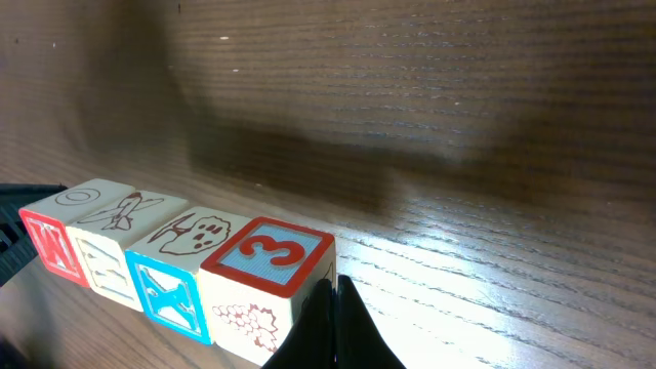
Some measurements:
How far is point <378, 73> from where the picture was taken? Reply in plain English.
From where the picture was taken, point <378, 73> is about 13.0 centimetres away.
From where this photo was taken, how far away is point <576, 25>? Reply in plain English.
The estimated depth of point <576, 25> from the camera is 9.9 centimetres.
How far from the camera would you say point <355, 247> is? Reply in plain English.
From where the picture was taken, point <355, 247> is about 14.6 centimetres away.
